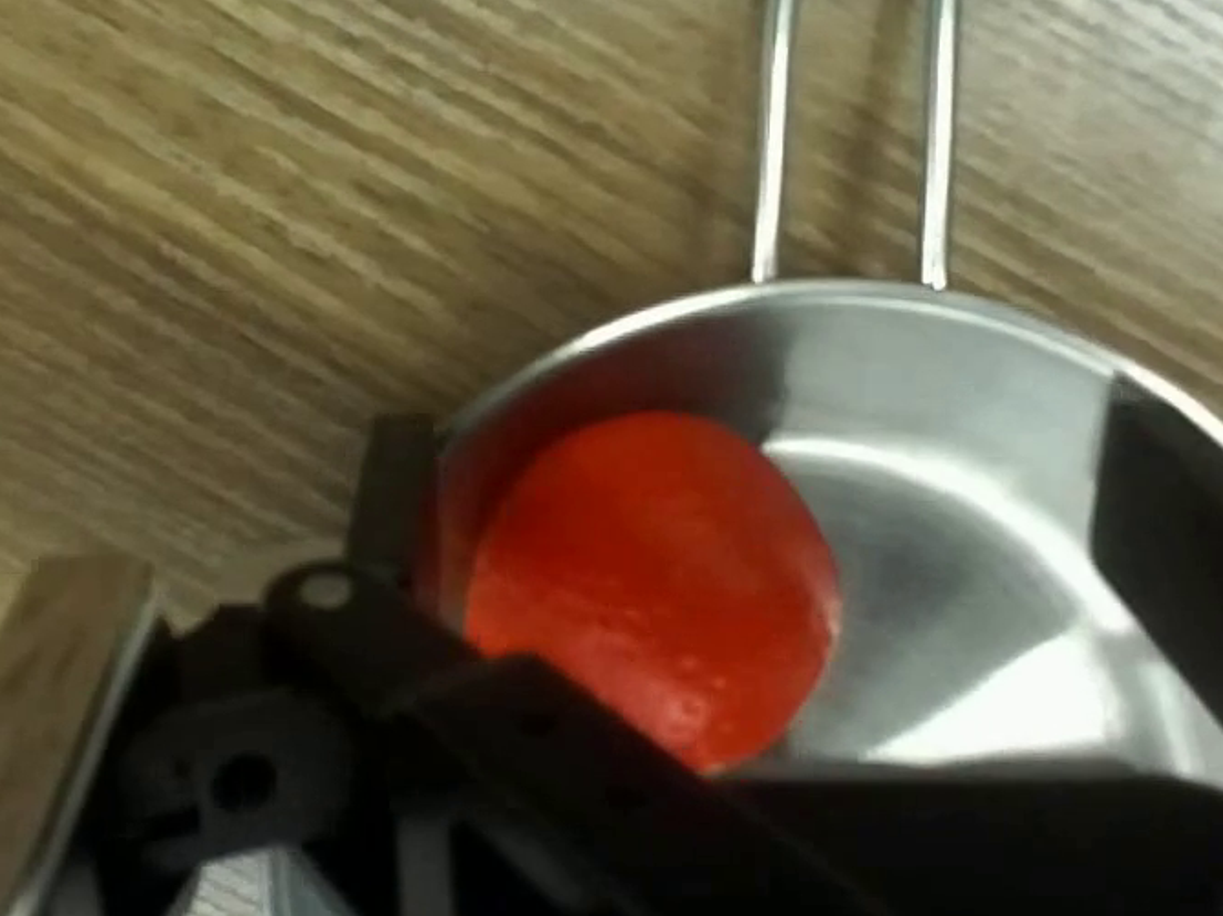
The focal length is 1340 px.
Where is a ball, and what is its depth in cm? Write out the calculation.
Location: (653, 589)
Edge pixels: (501, 481), (828, 663)
Apparent span = √((828 - 501)² + (663 - 481)²) = 374 px
Real span ≈ 4.7 cm
Depth = focal length · real span / apparent span = 1340 · 4.7 / 374 = 16.8 cm
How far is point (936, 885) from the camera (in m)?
0.085
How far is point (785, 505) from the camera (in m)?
0.170
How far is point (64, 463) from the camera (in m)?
0.183
